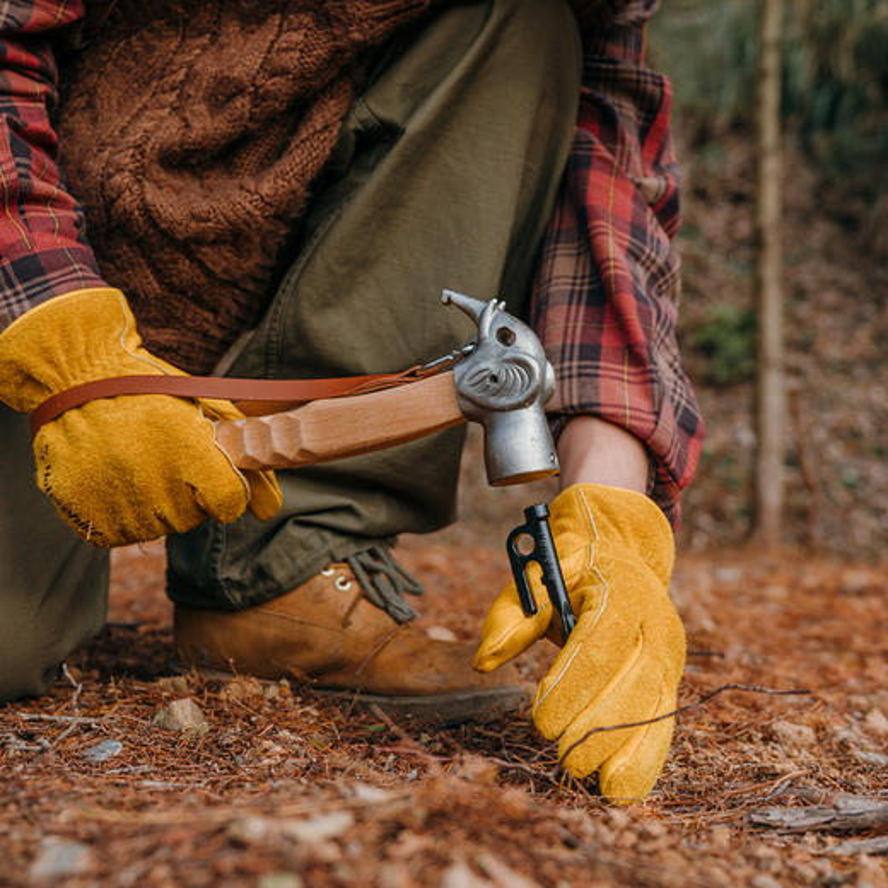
Query: Depth estimate for point [550, 169], please.
a. 1.037 meters
b. 1.463 meters
Result: a
Query: Now find how far the yellow leather work glove at [601, 639] is from the brown leather boot at [349, 653].
a. 0.141 meters
b. 0.247 meters
Result: b
Query: What is the depth value of the brown leather boot at [349, 653]?
a. 0.983 meters
b. 1.455 meters
Result: a
